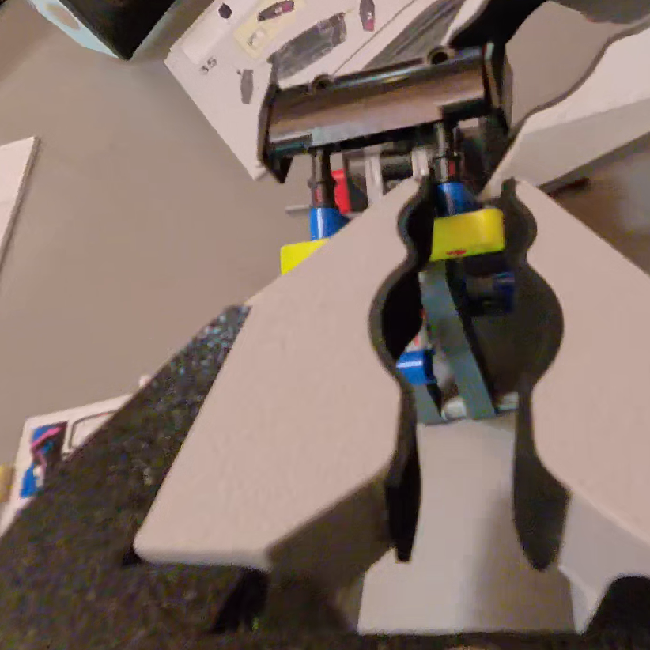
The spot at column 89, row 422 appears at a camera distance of 25.1 centimetres.
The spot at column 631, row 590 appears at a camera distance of 5.8 centimetres.
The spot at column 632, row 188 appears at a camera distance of 18.6 centimetres.
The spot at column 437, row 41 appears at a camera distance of 24.8 centimetres.
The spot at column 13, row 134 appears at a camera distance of 34.9 centimetres.
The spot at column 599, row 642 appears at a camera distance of 5.2 centimetres.
